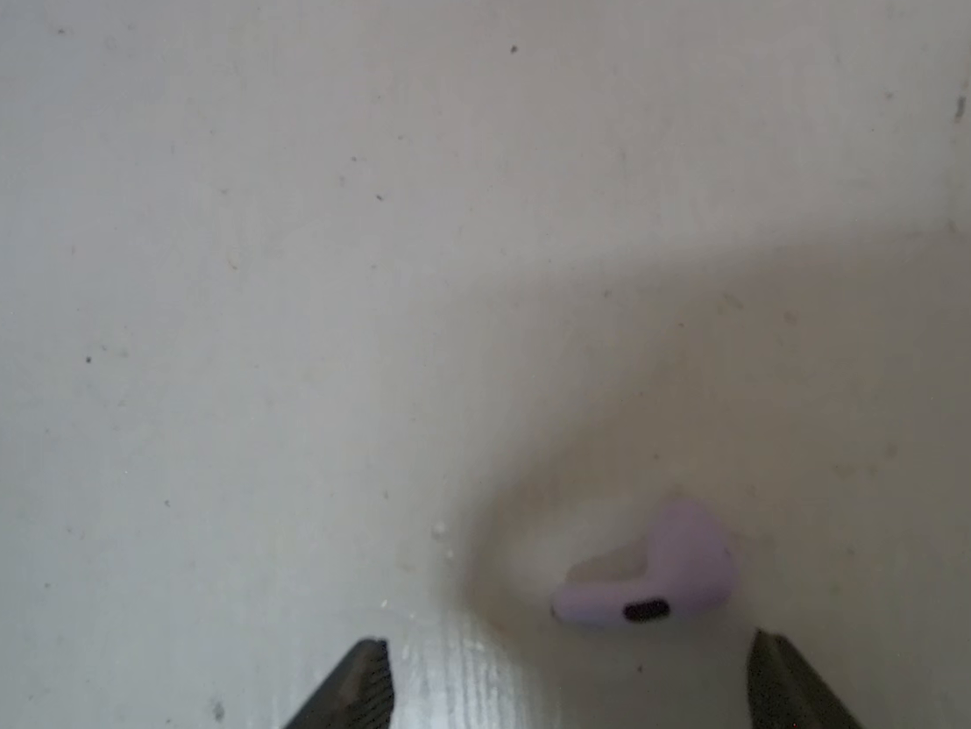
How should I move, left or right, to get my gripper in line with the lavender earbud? right
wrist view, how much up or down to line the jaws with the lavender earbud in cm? up by 1.4
